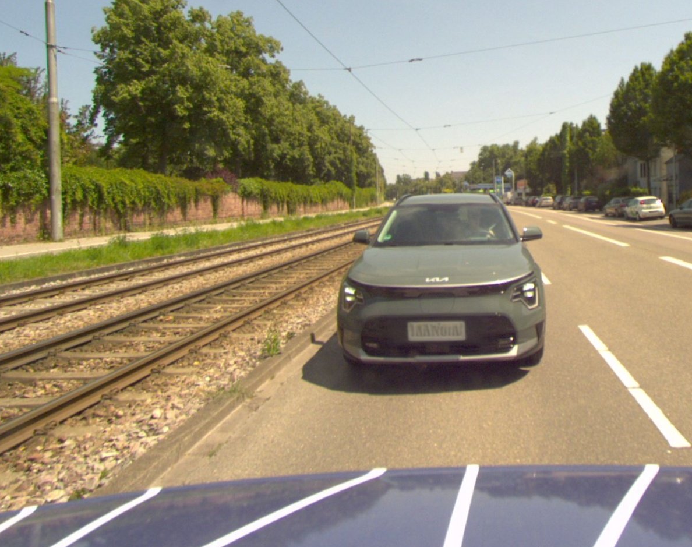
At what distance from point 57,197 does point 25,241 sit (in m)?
1.67

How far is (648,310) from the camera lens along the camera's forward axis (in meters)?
6.70

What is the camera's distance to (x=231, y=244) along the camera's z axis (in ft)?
65.3

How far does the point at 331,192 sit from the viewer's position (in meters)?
60.5

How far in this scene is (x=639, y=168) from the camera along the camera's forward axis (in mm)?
50779

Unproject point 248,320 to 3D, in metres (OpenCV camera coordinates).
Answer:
(-1.32, 0.65, 8.78)

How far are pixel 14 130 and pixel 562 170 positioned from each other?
214 feet

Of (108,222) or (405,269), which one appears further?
(108,222)

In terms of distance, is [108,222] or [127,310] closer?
[127,310]

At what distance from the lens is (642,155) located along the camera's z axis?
4072cm

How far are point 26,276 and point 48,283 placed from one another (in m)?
0.49

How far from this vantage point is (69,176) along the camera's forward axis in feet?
72.5

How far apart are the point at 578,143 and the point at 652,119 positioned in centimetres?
2874

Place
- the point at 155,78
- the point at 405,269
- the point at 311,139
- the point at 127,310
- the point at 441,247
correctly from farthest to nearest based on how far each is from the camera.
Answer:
the point at 311,139, the point at 155,78, the point at 127,310, the point at 441,247, the point at 405,269

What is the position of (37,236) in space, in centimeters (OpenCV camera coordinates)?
(-994, -149, 2108)

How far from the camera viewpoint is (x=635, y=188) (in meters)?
43.7

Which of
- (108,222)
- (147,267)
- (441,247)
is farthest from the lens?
(108,222)

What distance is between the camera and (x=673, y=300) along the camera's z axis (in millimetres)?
7107

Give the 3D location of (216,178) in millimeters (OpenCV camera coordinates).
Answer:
(-7650, -6217, 36092)

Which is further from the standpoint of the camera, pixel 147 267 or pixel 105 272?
pixel 147 267

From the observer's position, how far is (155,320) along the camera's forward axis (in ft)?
28.1

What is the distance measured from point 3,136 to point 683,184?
39.5 m

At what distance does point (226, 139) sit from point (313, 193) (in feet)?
54.7
